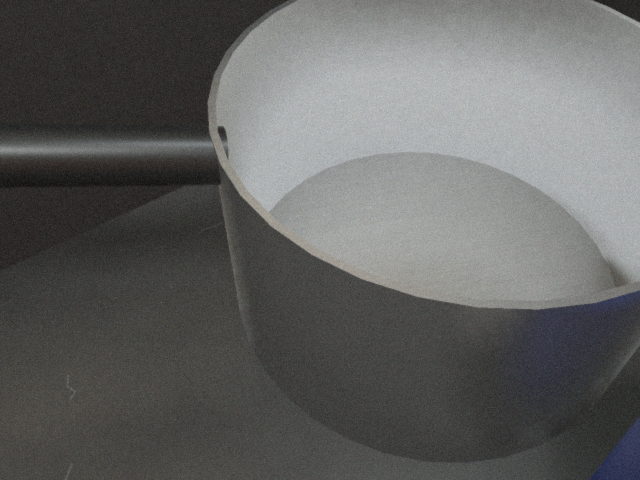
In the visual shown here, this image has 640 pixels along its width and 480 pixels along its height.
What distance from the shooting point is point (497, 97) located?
1.207 ft

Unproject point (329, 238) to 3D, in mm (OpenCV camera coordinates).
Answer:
(5, -1, 361)

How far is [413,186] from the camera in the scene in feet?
1.273

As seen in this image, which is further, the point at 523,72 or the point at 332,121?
the point at 332,121

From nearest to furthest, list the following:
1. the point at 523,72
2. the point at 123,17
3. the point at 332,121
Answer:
the point at 523,72 → the point at 332,121 → the point at 123,17

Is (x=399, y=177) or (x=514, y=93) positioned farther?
(x=399, y=177)

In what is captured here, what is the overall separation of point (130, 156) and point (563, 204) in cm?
24.7

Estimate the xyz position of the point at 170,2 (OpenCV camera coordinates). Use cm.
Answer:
(-13.2, -20.9, 59.9)

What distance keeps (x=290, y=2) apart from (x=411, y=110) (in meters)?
0.108

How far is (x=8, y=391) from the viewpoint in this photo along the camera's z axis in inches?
11.94

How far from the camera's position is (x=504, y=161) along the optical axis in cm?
39.3

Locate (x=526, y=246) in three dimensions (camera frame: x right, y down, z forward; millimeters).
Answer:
(109, 3, 359)

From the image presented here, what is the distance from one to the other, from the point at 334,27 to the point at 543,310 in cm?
19.2

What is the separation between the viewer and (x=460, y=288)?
13.40 inches

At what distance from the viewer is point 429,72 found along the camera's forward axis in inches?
14.42

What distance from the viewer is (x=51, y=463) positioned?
0.282 meters

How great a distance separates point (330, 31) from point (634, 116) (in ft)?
0.487

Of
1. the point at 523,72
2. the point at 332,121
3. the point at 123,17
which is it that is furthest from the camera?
the point at 123,17

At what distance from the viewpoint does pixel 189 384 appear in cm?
30.7

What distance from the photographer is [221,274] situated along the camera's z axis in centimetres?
34.9

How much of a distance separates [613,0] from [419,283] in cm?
21.6

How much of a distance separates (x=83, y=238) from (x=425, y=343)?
0.721 feet
